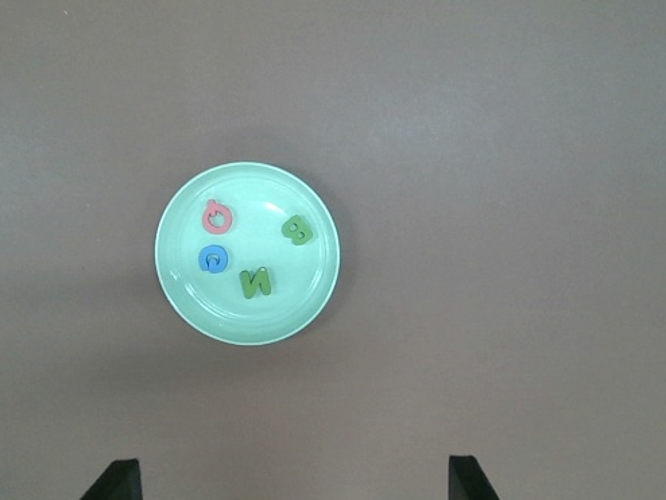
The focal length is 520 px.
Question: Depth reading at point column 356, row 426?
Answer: 60.9 cm

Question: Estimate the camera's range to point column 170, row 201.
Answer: 57.8 cm

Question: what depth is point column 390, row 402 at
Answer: 60.6 cm

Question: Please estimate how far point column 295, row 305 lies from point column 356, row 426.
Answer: 16.4 cm

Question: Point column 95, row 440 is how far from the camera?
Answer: 61.0 cm

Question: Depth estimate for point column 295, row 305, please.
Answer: 58.6 cm

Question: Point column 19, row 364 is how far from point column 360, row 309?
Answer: 40.5 cm

